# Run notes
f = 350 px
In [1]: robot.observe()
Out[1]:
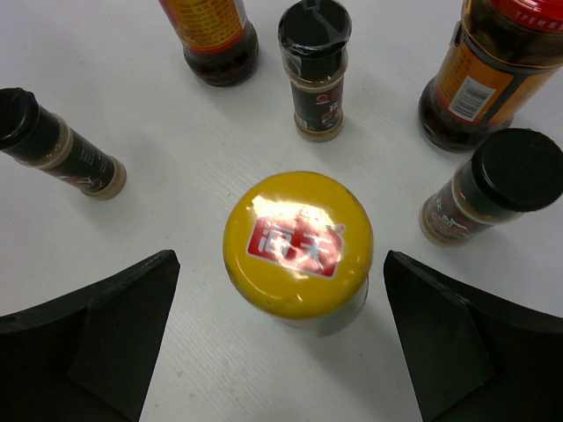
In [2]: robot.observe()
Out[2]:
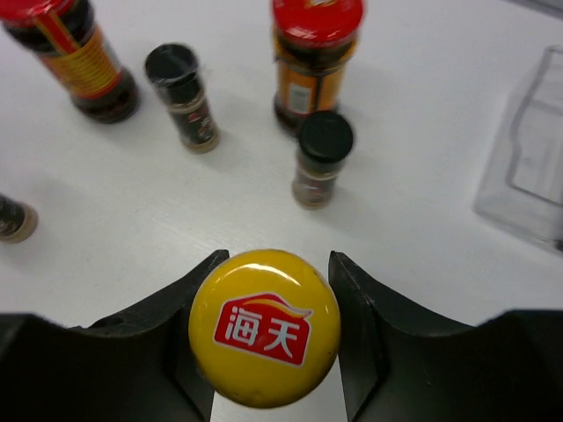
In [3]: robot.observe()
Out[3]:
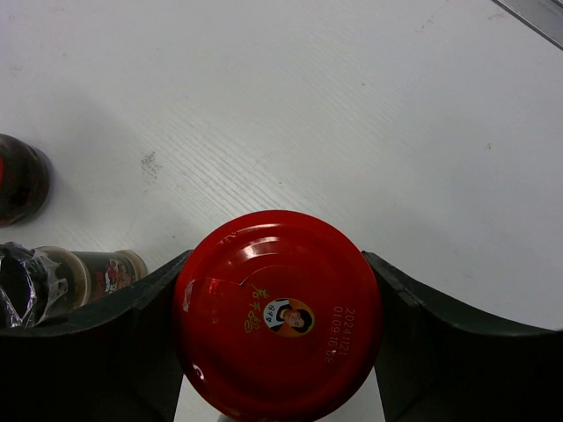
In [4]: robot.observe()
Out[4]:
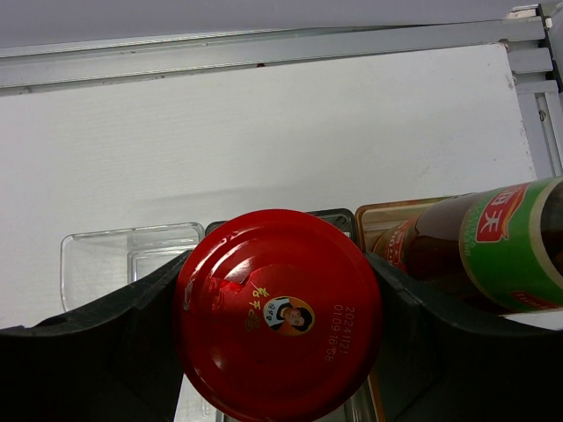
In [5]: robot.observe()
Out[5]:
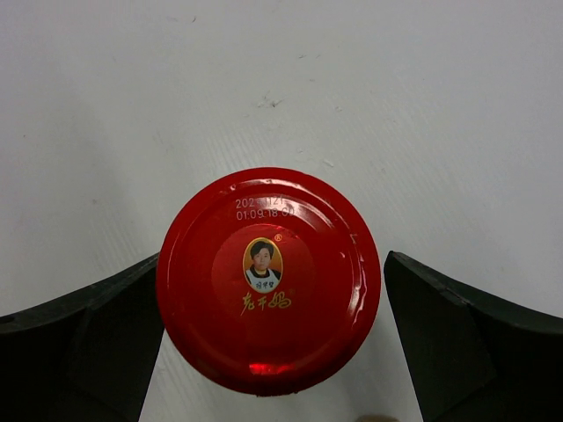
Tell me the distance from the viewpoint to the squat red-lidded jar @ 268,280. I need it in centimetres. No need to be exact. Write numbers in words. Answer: Nine centimetres.
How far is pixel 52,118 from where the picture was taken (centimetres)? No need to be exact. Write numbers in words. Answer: Twenty-five centimetres.
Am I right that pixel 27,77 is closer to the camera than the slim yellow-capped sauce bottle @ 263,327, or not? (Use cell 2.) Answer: No.
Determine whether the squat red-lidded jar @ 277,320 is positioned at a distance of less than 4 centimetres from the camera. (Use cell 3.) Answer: No.
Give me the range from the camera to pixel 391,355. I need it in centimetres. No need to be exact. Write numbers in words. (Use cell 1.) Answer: Twenty-three centimetres.
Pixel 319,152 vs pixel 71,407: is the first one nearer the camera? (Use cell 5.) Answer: No.
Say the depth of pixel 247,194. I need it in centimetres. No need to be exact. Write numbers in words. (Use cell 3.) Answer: Twenty-five centimetres.
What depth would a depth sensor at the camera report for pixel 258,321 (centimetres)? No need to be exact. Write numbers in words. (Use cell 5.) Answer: Nine centimetres.
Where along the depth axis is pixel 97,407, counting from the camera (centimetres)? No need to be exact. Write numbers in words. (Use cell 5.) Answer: Nine centimetres.
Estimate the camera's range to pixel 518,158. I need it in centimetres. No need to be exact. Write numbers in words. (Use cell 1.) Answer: Sixteen centimetres.
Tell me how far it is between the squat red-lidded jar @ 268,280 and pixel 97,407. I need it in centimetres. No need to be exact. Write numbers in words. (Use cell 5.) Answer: Five centimetres.
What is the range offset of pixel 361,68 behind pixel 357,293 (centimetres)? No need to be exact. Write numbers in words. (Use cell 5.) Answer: Sixteen centimetres.
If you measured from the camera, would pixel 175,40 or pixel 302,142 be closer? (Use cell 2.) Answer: Pixel 302,142.
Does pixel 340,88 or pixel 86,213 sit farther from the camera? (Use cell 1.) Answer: Pixel 86,213.
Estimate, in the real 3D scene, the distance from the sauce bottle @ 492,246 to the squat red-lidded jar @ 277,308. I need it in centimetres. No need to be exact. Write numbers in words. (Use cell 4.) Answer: Seven centimetres.
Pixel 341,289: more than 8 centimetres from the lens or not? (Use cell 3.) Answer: Yes.
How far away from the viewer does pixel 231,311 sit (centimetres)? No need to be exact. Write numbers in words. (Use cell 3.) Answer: Ten centimetres.
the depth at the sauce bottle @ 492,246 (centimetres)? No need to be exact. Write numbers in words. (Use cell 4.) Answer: Ten centimetres.
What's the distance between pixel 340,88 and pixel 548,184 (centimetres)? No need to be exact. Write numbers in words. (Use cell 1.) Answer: Thirteen centimetres.
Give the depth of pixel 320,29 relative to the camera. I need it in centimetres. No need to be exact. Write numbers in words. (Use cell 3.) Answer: Twenty-six centimetres.
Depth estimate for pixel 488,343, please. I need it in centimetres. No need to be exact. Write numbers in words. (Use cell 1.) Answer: Seven centimetres.
